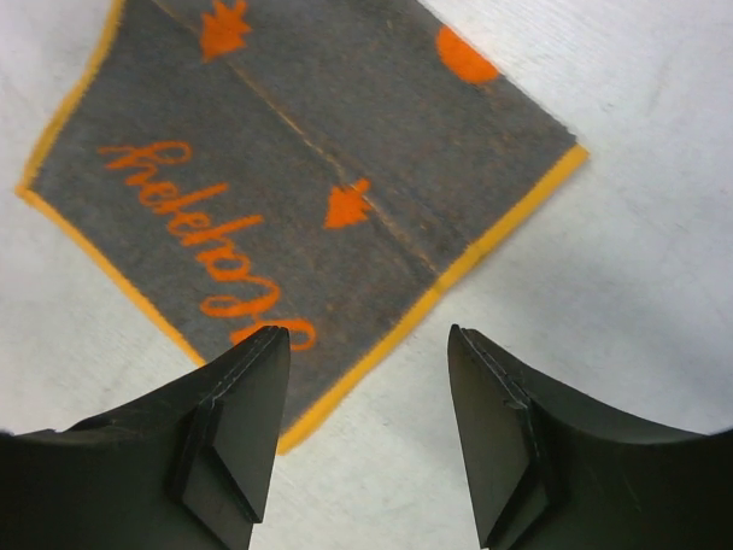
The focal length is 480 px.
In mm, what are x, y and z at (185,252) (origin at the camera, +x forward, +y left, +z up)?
(295, 113, 14)

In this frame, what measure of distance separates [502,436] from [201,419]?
5.5 centimetres

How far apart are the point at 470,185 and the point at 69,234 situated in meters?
0.27

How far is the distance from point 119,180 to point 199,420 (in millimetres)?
273

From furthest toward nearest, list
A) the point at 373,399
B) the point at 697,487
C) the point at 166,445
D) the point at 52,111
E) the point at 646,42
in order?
1. the point at 52,111
2. the point at 373,399
3. the point at 646,42
4. the point at 166,445
5. the point at 697,487

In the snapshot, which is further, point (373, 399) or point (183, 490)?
point (373, 399)

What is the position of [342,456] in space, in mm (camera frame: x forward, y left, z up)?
(294, 15, -112)

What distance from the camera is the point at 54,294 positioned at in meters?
0.33

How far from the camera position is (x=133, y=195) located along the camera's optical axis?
11.82 inches

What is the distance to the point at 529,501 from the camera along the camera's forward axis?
0.249 ft

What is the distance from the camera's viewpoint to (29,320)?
339mm

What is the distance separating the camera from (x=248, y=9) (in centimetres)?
26.5

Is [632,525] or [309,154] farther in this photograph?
[309,154]

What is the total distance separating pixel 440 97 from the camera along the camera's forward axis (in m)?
0.25

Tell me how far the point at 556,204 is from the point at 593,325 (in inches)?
2.60

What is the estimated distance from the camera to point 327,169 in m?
0.27

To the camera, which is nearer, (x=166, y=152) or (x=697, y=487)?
(x=697, y=487)

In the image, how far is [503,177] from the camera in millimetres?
246

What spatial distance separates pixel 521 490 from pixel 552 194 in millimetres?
192

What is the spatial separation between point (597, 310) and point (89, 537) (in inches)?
9.64

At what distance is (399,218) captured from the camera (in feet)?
0.86

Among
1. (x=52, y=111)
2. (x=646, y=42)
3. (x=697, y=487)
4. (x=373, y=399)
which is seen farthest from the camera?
(x=52, y=111)

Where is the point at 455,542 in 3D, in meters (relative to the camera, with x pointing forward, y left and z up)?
(0.284, -0.053, -0.160)
